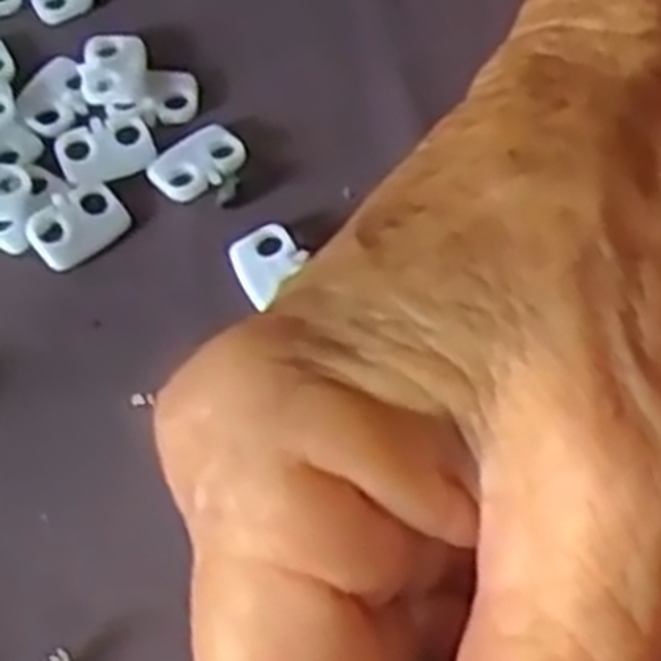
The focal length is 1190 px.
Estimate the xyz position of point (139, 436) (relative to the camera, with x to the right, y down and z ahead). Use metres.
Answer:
(-0.034, 0.019, 0.212)

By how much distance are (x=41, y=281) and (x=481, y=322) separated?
11.8cm

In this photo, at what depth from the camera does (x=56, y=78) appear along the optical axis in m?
0.247

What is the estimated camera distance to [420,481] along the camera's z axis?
0.447 feet

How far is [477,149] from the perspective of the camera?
0.149 metres

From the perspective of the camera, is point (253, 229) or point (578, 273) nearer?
point (578, 273)

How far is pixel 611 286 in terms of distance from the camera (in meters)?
0.135

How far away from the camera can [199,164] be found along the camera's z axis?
23.7 cm

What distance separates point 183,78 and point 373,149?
1.64 inches

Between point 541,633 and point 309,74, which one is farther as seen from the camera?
point 309,74

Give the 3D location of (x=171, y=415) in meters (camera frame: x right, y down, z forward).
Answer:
(-0.018, 0.010, 0.138)

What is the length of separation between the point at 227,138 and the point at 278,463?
0.122 m

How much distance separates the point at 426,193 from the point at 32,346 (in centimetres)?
10.0

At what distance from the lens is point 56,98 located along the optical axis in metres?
0.246

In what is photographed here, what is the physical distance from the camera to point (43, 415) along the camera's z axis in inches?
8.44

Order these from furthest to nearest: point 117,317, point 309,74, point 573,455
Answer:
point 309,74 > point 117,317 > point 573,455

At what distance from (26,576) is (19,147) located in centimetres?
8.7

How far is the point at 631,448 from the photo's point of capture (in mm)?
127

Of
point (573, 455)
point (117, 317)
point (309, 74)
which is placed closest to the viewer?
point (573, 455)

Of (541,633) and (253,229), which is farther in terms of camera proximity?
(253,229)

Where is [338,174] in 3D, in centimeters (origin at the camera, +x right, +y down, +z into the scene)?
(0.2, -3.1, 24.1)

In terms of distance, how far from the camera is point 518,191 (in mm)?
140
